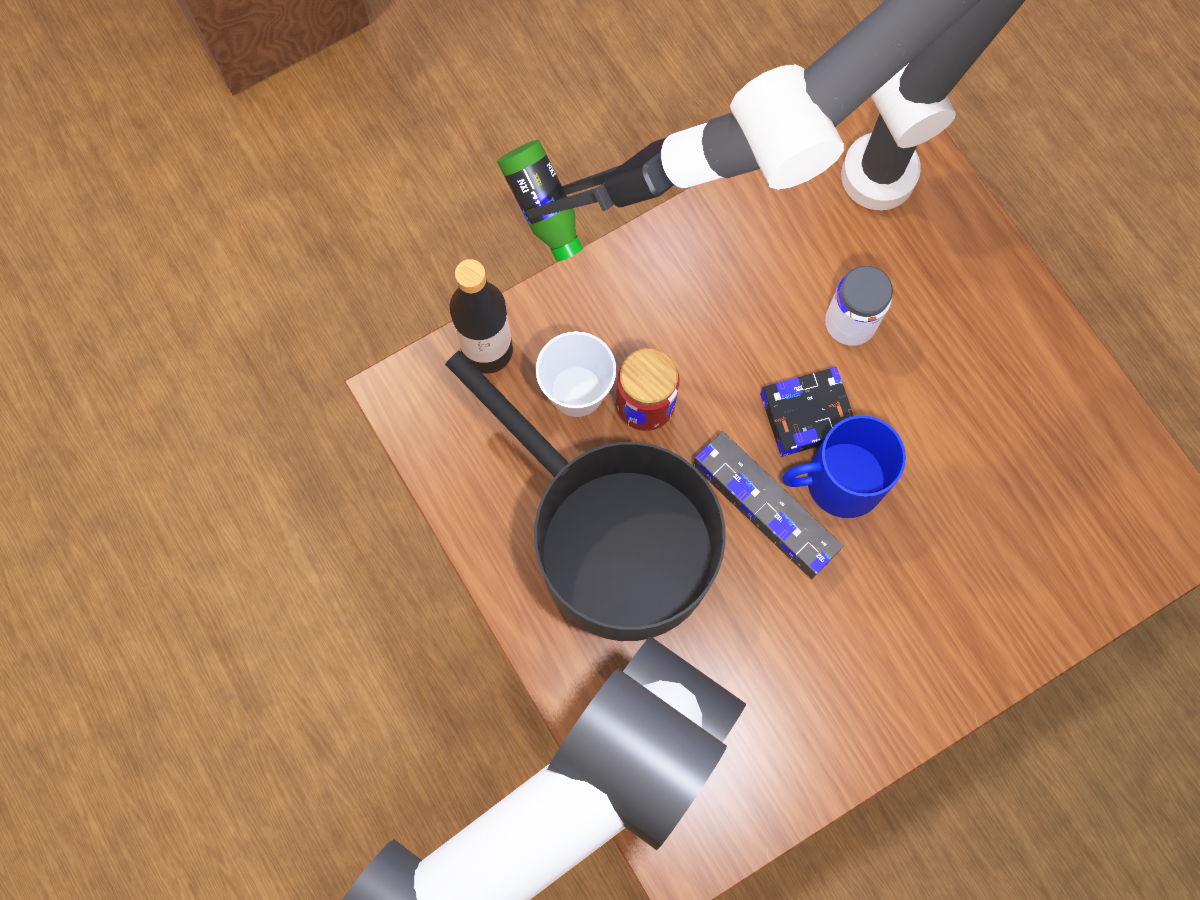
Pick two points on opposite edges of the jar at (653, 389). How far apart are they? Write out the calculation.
Actual span ≈ 6.5 cm
Opposite edges: (617, 383), (676, 394)
Apparent span = √((676 − 617)² + (394 − 383)²) = 60 px
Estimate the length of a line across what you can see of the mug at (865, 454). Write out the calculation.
Actual span ≈ 11.8 cm
Opposite edges: (817, 503), (892, 428)
Apparent span = √((892 − 817)² + (503 − 428)²) = 106 px
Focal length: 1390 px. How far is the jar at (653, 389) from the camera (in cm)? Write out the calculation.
Distance from the camera = focal length × actual span ÷ apparent span = 1390 × 6.5 ÷ 60 = 150.6 cm
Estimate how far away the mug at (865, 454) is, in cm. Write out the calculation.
Distance from the camera = focal length × actual span ÷ apparent span = 1390 × 11.8 ÷ 106 = 154.7 cm
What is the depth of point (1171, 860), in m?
2.22
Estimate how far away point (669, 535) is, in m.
1.56
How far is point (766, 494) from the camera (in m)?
1.54
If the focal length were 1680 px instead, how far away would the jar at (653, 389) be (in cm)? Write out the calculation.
Distance from the camera = focal length × actual span ÷ apparent span = 1680 × 6.5 ÷ 60 = 182.0 cm
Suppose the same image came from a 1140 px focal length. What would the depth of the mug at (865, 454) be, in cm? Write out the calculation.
Distance from the camera = focal length × actual span ÷ apparent span = 1140 × 11.8 ÷ 106 = 126.9 cm
